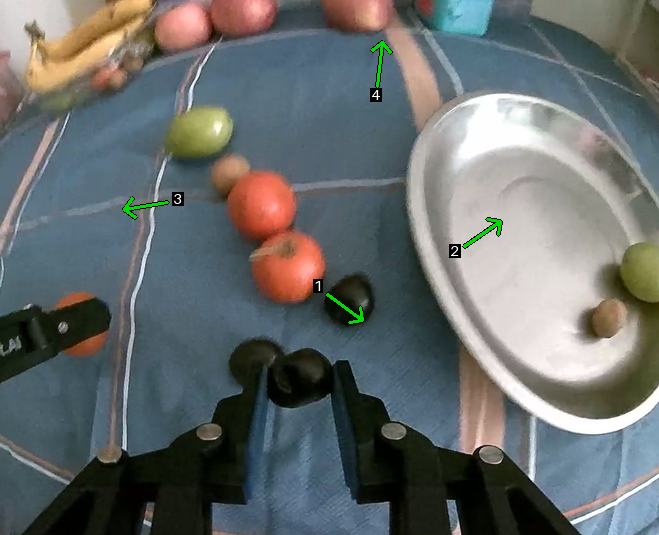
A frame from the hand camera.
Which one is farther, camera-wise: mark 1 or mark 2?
mark 2
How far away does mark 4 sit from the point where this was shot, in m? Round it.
0.26 m
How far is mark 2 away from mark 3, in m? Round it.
0.26 m
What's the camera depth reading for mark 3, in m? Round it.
0.21 m
